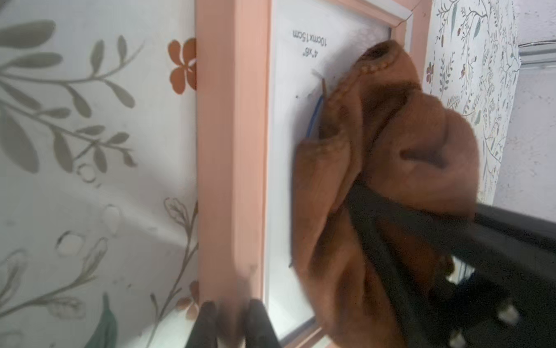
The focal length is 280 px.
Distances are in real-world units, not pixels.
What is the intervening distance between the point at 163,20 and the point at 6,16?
37mm

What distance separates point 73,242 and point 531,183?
0.789 m

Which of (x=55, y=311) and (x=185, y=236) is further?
(x=185, y=236)

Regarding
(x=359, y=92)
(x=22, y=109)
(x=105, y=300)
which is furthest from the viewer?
(x=359, y=92)

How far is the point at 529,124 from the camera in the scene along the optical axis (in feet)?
2.126

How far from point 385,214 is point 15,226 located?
126 millimetres

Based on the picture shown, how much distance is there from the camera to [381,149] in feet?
0.414

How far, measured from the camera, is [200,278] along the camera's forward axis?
0.100 meters

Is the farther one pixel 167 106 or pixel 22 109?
pixel 167 106

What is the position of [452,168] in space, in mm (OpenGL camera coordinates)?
(68, 2, -121)

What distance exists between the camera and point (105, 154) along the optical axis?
7.0 cm

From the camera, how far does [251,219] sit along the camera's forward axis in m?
0.092

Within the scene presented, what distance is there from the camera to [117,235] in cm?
7.6

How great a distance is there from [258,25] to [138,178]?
57 mm

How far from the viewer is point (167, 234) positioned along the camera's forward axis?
3.48 inches

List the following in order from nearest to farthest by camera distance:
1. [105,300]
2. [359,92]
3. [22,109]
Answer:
1. [22,109]
2. [105,300]
3. [359,92]

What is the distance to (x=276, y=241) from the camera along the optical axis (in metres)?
0.123

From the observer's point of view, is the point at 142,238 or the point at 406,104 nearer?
the point at 142,238

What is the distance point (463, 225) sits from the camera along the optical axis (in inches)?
4.61

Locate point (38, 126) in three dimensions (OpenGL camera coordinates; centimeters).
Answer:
(-5.8, 1.1, -5.8)

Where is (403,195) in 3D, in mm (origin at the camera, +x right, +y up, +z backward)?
(50, -8, -122)

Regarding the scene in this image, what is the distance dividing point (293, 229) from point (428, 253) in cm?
5.5

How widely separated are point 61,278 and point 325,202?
96 millimetres
